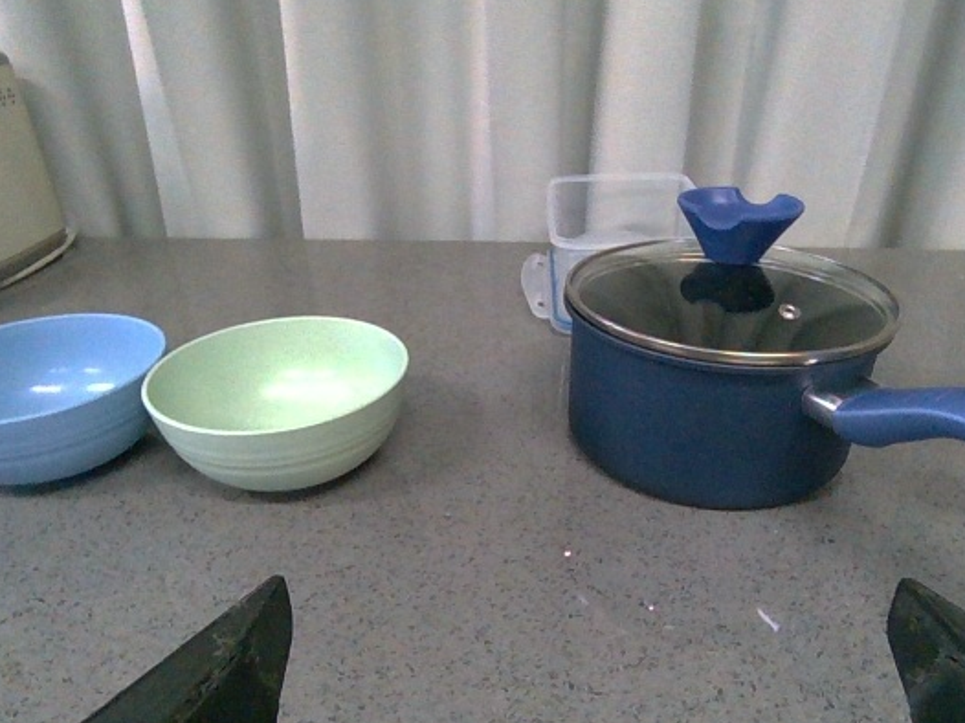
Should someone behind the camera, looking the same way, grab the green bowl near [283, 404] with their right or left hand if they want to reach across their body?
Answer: right
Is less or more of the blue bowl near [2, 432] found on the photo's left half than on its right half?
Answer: more
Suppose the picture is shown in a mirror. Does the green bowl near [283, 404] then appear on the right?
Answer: yes
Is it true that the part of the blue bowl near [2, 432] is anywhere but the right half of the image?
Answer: yes
